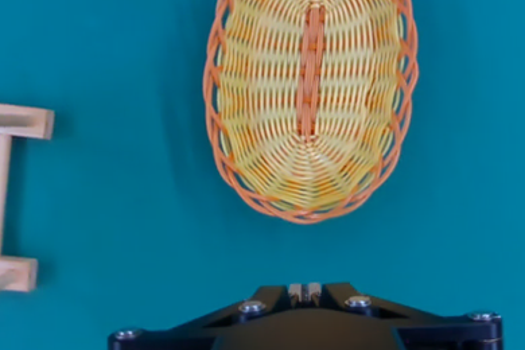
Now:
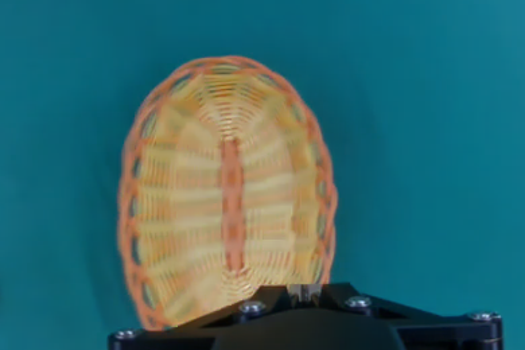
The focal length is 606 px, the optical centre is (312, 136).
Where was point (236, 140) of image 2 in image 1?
[322, 9]
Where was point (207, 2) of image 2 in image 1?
out of view
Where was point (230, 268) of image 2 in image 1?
[300, 133]
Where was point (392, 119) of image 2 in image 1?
[478, 11]
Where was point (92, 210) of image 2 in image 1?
[171, 59]
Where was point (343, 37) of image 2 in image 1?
out of view
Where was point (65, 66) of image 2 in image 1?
out of view
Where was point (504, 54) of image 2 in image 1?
out of view
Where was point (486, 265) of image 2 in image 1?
out of view
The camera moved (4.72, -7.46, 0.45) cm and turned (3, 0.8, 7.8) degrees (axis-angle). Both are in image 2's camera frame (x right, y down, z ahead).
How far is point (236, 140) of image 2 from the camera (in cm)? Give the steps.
Same point in image 1: (322, 9)
Lens distortion: small
Without the rotation = (322, 9) rotated by (-3, -0.8, -7.8) degrees = (298, 42)
Shift in y = 42 − 140 = -98 px
Pixels from centre = 42 − 136 = -94 px
Depth = (focal length × move down − pixels from centre × move ahead) / shift = (606 × (-7.46) − (-94) × 0.45) / (-98) = (-4520.76 − (-42.3)) / (-98) = -4478.46 / (-98) = 45.7 cm
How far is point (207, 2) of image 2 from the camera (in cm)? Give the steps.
Same point in image 1: out of view, so can't triangulate
Depth by eye ≈ 47.6 cm
